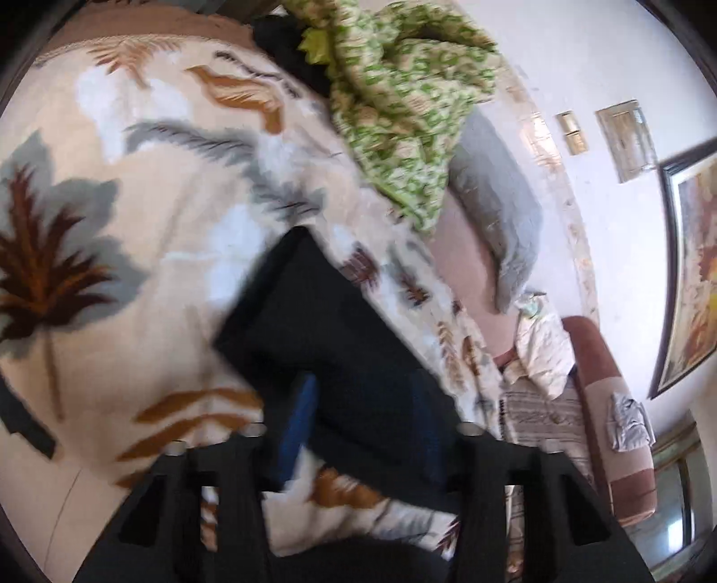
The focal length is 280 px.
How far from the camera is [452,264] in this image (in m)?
0.745

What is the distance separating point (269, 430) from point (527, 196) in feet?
3.144

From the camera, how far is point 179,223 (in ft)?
0.468

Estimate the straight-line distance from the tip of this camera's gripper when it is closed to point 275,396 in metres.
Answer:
0.068

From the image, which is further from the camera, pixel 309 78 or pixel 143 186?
pixel 309 78

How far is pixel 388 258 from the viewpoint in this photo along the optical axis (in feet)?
1.411

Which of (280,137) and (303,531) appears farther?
(280,137)

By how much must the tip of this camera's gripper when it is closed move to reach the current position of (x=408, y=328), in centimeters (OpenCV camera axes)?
(6.8, -0.5, 26.0)

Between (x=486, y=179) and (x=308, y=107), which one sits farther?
(x=486, y=179)

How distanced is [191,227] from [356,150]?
0.439 metres

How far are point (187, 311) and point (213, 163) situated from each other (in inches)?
4.79

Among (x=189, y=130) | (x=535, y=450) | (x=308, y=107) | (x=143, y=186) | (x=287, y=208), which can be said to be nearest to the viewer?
(x=535, y=450)

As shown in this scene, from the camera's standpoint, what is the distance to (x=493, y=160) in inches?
24.99

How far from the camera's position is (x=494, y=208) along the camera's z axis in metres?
0.647

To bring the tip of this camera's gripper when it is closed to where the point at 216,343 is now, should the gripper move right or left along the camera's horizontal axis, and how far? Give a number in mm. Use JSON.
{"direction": "left", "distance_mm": 86}

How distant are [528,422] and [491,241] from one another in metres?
0.626

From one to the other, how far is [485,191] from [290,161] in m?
0.555

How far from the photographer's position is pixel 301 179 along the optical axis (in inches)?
10.26

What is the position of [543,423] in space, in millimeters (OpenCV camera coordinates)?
(632, 403, 748)

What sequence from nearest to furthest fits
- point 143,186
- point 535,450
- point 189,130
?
point 535,450
point 143,186
point 189,130

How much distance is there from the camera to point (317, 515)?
15.7 centimetres

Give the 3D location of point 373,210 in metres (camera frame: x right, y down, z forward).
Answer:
(0.021, -0.164, 0.450)

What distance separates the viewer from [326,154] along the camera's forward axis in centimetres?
38.7

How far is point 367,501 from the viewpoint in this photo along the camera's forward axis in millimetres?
199

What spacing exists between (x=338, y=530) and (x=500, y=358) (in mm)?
934

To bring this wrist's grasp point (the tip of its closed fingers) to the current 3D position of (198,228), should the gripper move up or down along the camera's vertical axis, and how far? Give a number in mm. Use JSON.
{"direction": "up", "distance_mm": 86}

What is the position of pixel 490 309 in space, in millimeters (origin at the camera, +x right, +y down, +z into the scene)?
(415, 9, 826)
